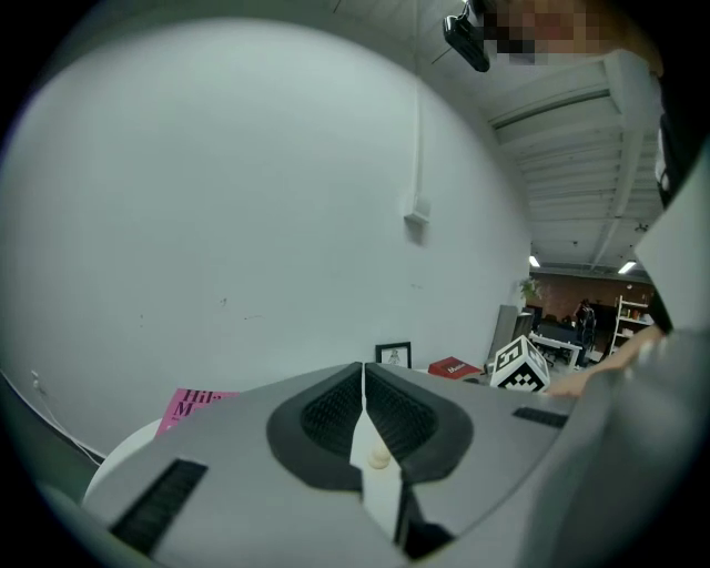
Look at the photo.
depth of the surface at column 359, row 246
~0.481 metres

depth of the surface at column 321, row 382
~0.082 metres

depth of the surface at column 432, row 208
~0.595 metres

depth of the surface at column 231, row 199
~0.322 metres

